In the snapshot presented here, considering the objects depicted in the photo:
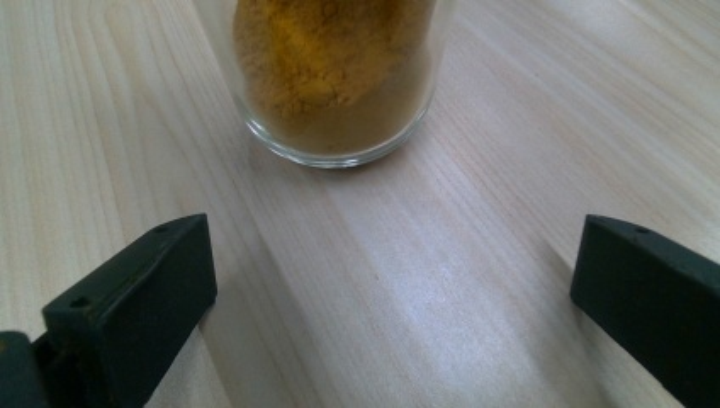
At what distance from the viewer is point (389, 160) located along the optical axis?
0.147 m

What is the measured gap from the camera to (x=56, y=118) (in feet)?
0.513

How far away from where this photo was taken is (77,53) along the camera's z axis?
17.5 cm

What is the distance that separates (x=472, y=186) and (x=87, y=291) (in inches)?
4.81

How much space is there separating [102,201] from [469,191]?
139 mm

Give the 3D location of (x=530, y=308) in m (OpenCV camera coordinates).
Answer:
(0.056, 0.034, 0.121)

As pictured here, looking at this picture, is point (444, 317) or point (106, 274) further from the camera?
point (444, 317)

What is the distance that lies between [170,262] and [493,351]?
96mm

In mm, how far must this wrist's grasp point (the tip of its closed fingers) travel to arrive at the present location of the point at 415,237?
24

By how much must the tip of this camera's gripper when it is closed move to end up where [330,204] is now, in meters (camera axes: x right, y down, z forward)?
(-0.020, -0.006, 0.026)

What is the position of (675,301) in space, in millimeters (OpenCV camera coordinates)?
(58, 18, 67)

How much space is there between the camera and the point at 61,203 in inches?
5.43

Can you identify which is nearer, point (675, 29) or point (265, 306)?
point (265, 306)

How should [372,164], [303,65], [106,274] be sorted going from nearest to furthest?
[106,274] < [303,65] < [372,164]

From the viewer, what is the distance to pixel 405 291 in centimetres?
12.4

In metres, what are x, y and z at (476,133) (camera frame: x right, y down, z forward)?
(0.049, -0.029, 0.153)

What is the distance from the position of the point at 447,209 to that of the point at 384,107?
4.4 cm

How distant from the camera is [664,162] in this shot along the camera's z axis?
0.147m

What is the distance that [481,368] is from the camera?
0.113 metres

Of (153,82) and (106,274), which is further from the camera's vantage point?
(153,82)

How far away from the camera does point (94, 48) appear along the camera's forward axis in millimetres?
176

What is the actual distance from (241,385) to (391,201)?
0.256 ft

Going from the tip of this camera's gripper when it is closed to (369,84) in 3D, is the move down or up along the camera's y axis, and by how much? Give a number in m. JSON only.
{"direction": "up", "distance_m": 0.043}

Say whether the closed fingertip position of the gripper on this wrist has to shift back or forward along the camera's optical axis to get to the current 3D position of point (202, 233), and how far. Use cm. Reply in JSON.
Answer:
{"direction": "back", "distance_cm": 2.6}

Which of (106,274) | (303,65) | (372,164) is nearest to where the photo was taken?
(106,274)

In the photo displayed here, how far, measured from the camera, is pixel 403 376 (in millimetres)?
111

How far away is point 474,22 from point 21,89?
0.214 m
